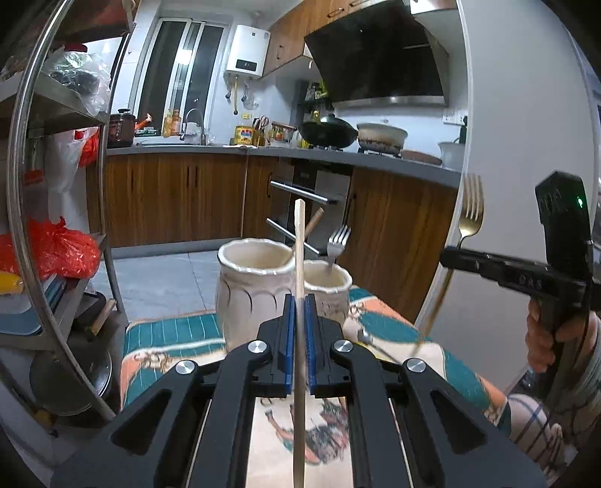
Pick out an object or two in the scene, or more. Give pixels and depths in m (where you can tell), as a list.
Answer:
- taller holder [254,291]: 0.208 m
- gold fork [470,210]
- silver fork [337,244]: 0.322 m
- wooden chopstick [299,255]: 0.148 m
- silver utensil [368,341]

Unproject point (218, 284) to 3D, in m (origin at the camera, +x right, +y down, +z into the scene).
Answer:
(-0.083, 0.040, 0.230)

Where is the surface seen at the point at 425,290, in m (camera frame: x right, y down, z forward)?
(0.352, 0.120, 0.563)

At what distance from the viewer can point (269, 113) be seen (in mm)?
1811

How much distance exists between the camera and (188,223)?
5.026 feet

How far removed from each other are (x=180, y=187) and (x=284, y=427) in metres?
1.577

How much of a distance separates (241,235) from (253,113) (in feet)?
3.943

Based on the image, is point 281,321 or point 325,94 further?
point 325,94

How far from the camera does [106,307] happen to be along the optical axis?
60.6 centimetres

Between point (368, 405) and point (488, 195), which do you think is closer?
point (368, 405)

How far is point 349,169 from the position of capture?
0.778 metres

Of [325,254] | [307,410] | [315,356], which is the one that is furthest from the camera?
[325,254]

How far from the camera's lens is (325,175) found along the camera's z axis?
2.904 feet

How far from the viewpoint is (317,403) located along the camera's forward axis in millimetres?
207

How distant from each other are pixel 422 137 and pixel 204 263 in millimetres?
1584

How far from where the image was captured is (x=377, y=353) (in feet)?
0.950

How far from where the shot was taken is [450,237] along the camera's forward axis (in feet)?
1.315

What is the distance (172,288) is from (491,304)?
140.6cm
